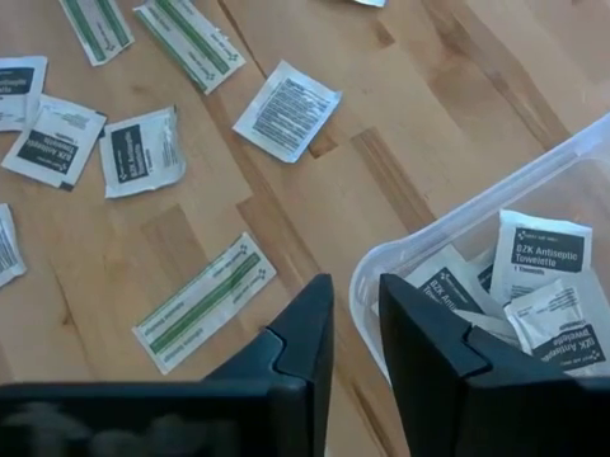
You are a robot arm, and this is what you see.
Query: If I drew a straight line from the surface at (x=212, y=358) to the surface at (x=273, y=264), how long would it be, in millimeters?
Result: 64 millimeters
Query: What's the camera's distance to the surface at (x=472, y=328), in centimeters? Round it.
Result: 7 centimeters
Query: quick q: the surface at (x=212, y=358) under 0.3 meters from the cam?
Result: Yes
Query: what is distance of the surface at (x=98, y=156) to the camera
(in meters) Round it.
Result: 0.27 meters
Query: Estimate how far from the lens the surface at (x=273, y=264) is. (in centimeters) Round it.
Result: 25 centimeters
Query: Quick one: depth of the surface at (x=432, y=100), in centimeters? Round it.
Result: 26 centimeters
